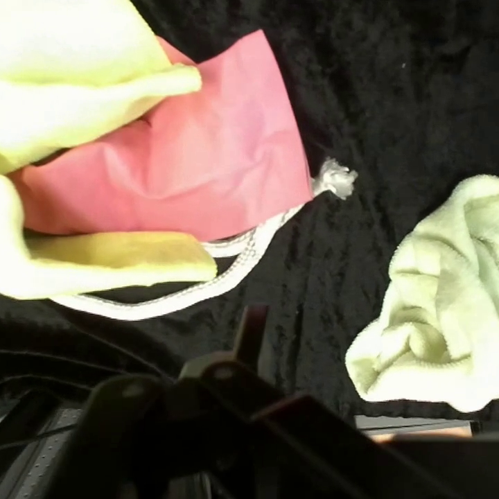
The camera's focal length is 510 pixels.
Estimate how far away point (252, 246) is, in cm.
36.3
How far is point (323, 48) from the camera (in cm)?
32.4
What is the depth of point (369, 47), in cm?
32.0
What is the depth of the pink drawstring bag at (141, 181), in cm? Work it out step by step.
Actual span ~ 17.5 cm
Edge pixels: (39, 230), (292, 111)
Apparent span = sqrt((292 - 39)**2 + (230 - 111)**2) = 280 px
Distance from the camera = focal length * actual span / apparent span = 510 * 17.5 / 280 = 31.9 cm
